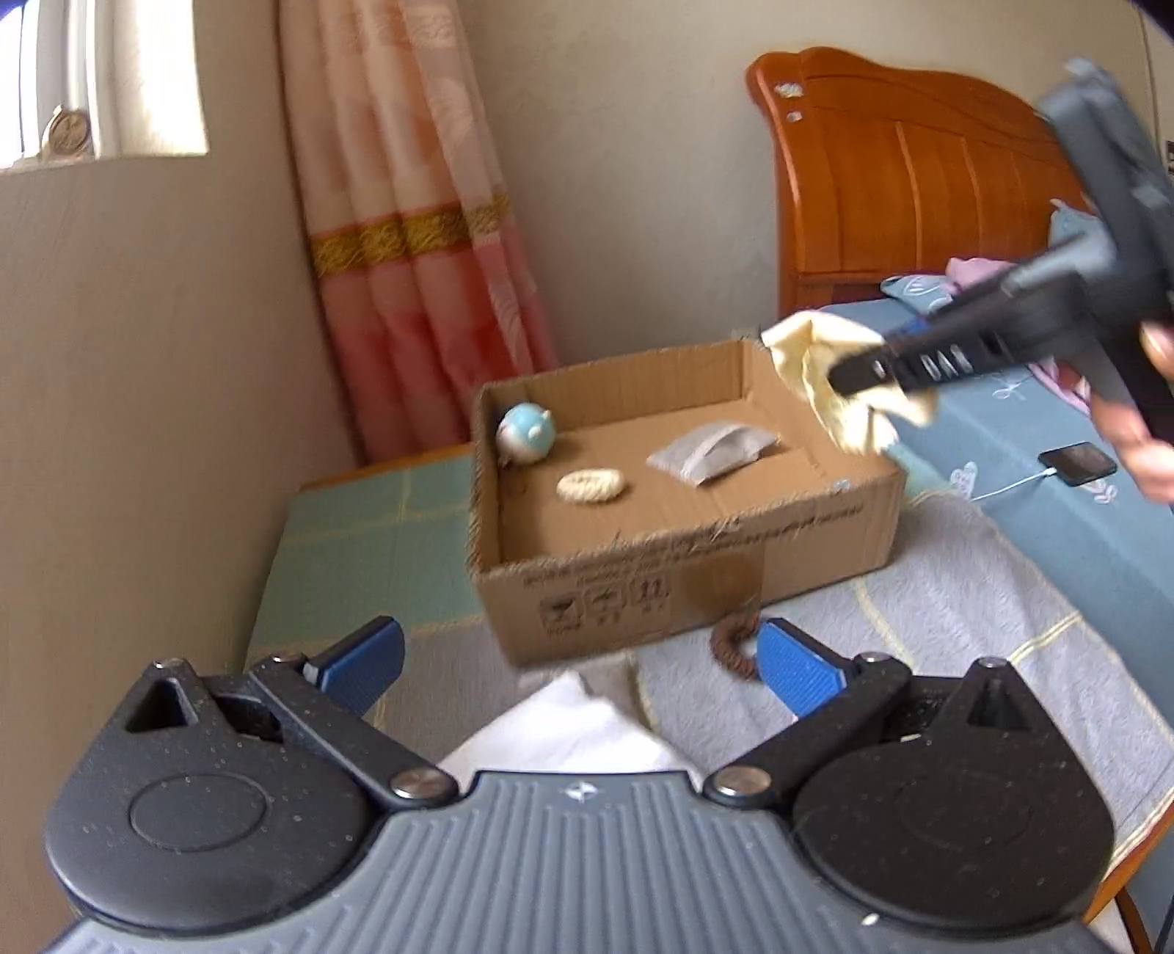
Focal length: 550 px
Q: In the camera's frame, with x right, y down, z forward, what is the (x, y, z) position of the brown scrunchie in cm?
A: (9.0, 7.6, 29.5)
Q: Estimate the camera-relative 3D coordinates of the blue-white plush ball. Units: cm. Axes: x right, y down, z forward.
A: (-4.2, -5.3, 43.3)
